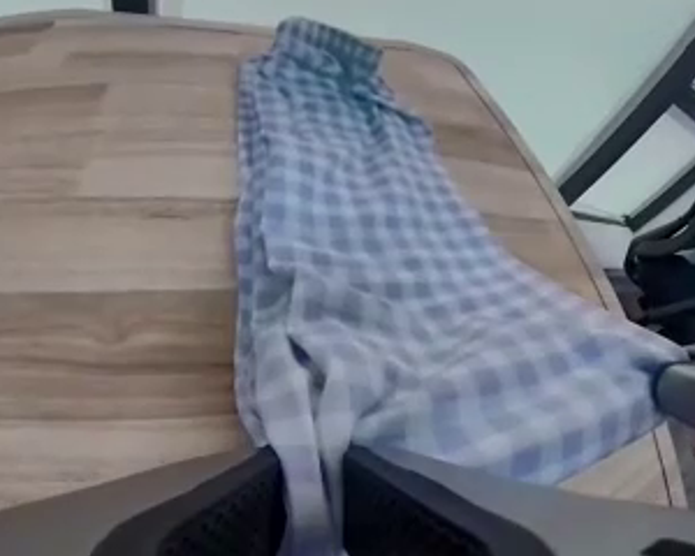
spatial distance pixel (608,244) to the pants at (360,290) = 214.6 centimeters.
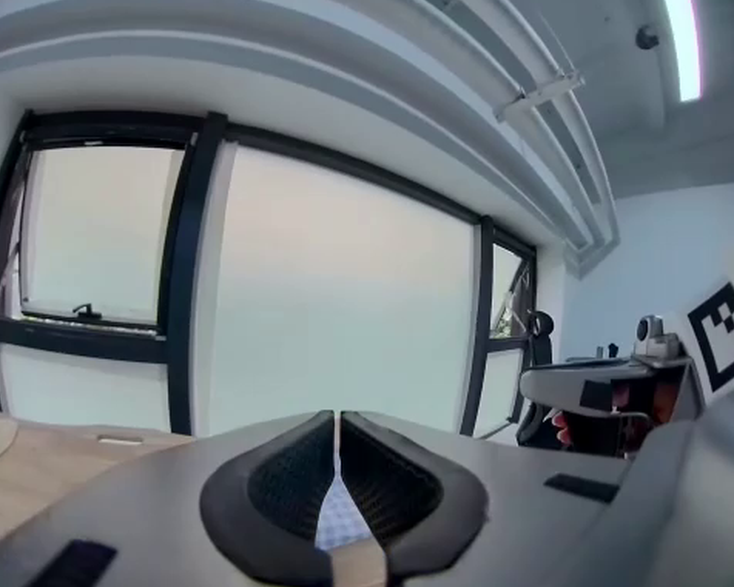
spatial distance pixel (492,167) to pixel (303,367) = 146.5 centimeters.
